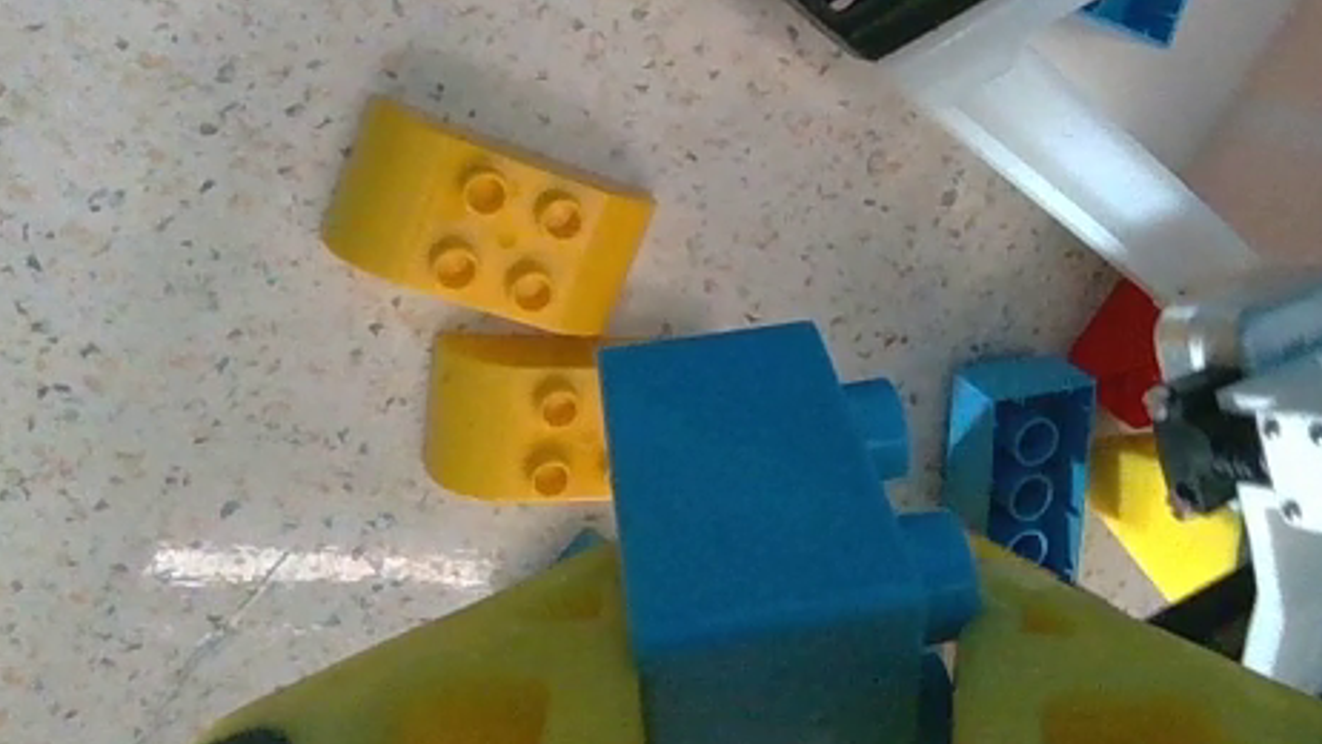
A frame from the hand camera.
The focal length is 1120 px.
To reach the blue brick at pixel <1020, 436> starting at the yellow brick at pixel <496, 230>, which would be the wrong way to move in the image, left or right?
Left
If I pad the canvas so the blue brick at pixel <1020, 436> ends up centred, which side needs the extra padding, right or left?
Right
